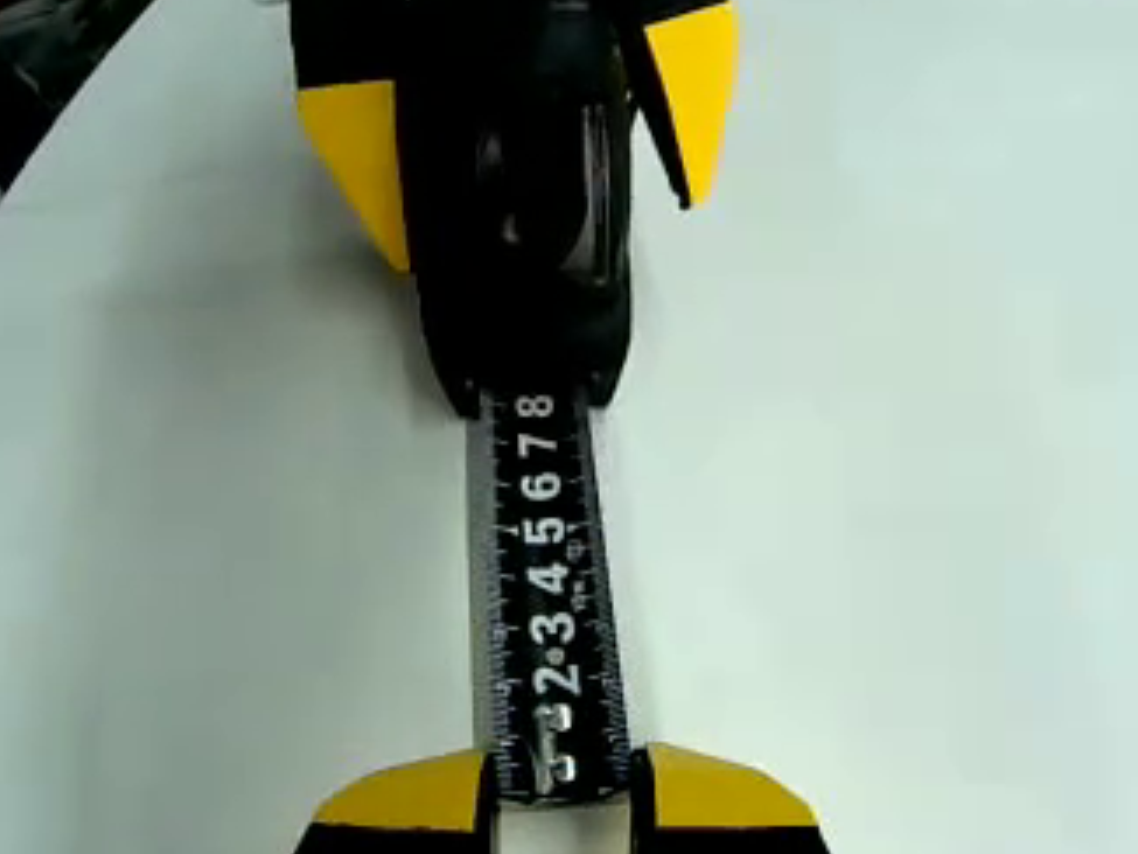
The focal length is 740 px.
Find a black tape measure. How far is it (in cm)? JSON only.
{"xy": [551, 635], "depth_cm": 12.9}
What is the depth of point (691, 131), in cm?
15.7
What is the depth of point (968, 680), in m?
0.13
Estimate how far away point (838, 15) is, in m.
0.30
